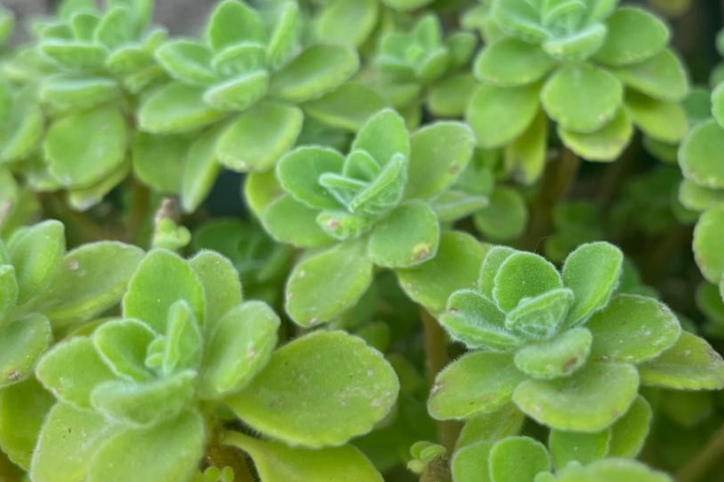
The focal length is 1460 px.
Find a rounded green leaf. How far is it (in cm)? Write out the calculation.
Position in the image: (318, 391)
Edges: (233, 409), (394, 373)
Span in the image = sqrt((394 - 233)**2 + (409 - 373)**2) = 165 px
True span ~ 2.4 cm
Distance = focal length * true span / span in the image = 1460 * 2.4 / 165 = 21.2 cm
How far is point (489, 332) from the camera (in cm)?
21.7
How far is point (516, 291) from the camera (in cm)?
21.7
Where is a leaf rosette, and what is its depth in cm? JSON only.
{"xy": [563, 343], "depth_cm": 21.1}
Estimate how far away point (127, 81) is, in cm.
29.3
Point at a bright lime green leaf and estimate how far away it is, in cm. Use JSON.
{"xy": [143, 467], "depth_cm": 20.5}
